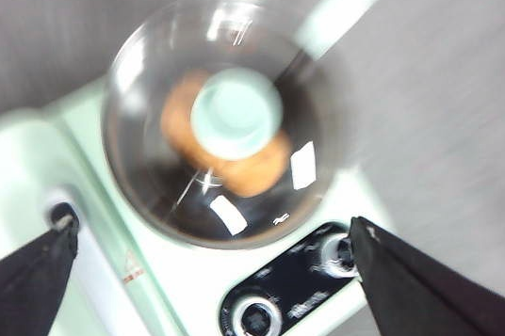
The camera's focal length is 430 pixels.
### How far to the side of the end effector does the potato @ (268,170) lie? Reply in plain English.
I'd say 3.5 centimetres to the right.

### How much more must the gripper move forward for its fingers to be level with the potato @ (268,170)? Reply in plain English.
14.8 centimetres ahead.

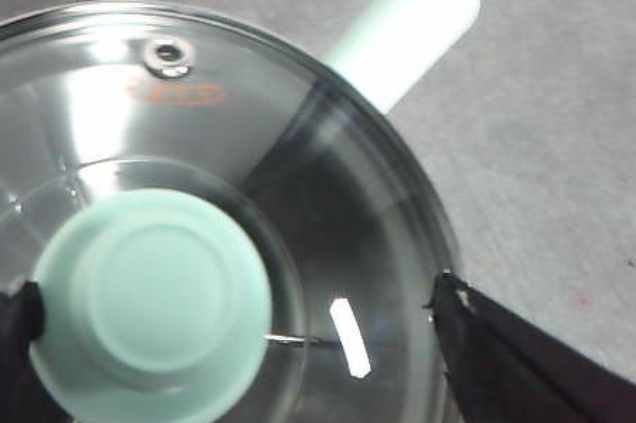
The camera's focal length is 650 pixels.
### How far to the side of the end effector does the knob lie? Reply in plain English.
I'd say 1.6 centimetres to the left.

